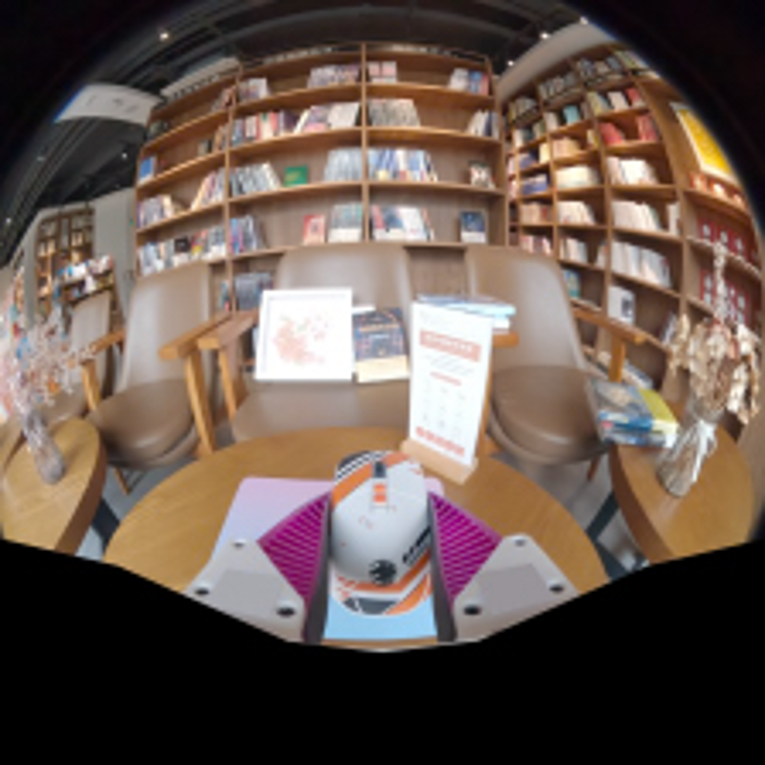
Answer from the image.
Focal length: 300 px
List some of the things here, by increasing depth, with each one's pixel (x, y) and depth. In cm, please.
1. round wooden side table: [172, 531], 26.0 cm
2. white menu sign: [452, 350], 32.8 cm
3. dark blue book: [619, 404], 42.7 cm
4. brown leather chair: [151, 418], 64.8 cm
5. brown leather chair: [541, 411], 68.0 cm
6. white framed picture: [302, 332], 86.4 cm
7. dark blue book: [377, 336], 86.5 cm
8. brown leather chair: [373, 271], 93.1 cm
9. green book: [295, 175], 150.9 cm

